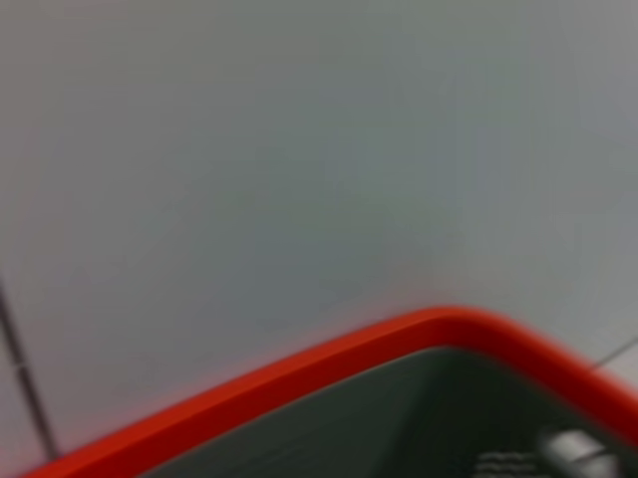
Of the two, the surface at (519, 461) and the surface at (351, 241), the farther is the surface at (519, 461).
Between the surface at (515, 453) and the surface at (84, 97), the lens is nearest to the surface at (84, 97).
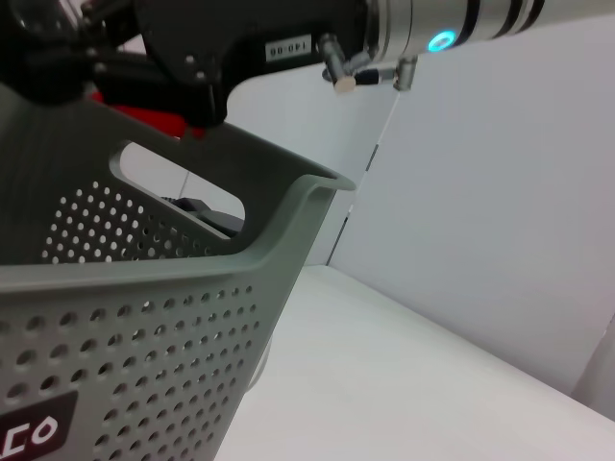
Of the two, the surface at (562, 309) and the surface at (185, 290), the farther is the surface at (562, 309).
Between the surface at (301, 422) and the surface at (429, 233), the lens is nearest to the surface at (301, 422).
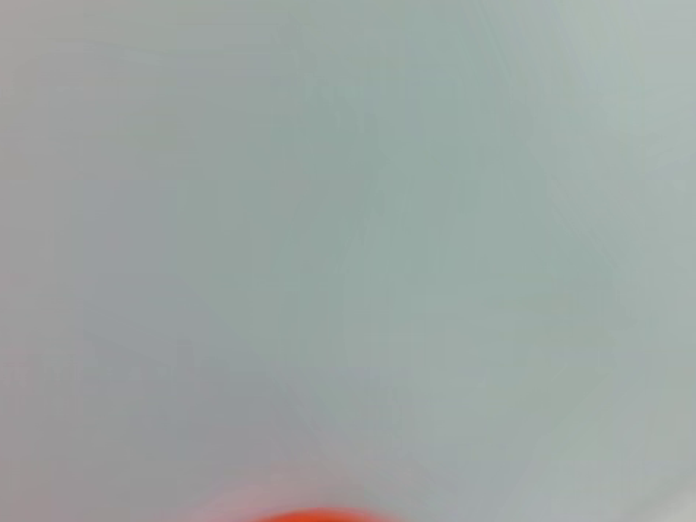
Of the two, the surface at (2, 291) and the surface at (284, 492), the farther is the surface at (284, 492).
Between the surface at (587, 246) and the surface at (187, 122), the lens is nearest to the surface at (187, 122).
